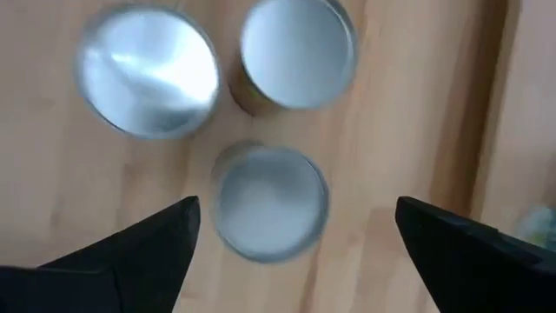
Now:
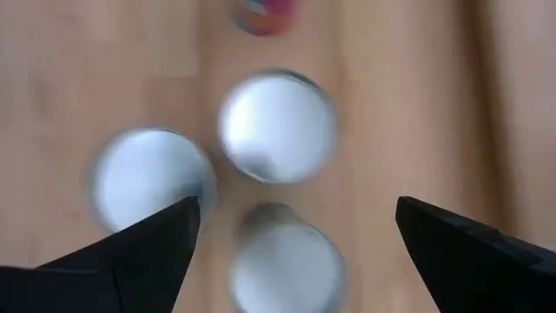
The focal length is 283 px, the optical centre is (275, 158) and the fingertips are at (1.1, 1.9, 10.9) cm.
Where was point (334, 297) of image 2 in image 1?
[301, 242]
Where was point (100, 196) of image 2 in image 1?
[89, 75]
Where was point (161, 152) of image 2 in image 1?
[170, 43]
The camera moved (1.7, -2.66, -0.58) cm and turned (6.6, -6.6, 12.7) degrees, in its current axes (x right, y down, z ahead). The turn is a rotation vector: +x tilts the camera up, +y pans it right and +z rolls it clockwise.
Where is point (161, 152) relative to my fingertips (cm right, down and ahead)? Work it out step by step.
Match in image 1: (170, 43)
Lens distortion: small
Corrected for the turn = (170, 43) rotated by (-6.6, 6.6, -12.7) degrees = (191, 103)
Parallax in y = 103 - 152 = -49 px
Pixels from centre = 103 - 158 = -55 px
Depth = (focal length * move down - pixels from centre * move ahead) / parallax = (283 * (-2.66) - (-55) * (-0.58)) / (-49) = (-752.78 - 31.9) / (-49) = -784.68 / (-49) = 16.0 cm
Right of the camera = (x - centre x) * depth / focal length = (161 - 275) * 16.0 / 283 = -6.4 cm
Down from the camera = (y - centre y) * depth / focal length = (152 - 158) * 16.0 / 283 = -0.3 cm
From the fingertips = (right, down, depth) - fingertips = (-6.4, -0.3, 16.0) - (1.1, 1.9, 10.9) = (-7.5, -2.2, 5.1) cm
Between the fingers? no
